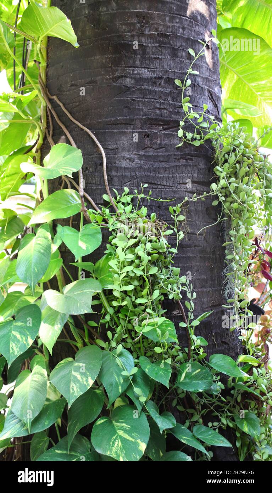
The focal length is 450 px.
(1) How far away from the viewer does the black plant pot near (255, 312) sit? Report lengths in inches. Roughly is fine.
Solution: That's 61 in.
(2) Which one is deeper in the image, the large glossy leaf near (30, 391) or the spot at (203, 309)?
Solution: the spot at (203, 309)
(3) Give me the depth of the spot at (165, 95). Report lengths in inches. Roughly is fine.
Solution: Depth: 54 in.
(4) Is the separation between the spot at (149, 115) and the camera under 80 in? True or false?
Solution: true
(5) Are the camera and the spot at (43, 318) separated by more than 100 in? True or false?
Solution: false
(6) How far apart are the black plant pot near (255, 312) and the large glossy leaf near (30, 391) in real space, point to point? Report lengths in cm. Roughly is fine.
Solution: They're about 80 cm apart.
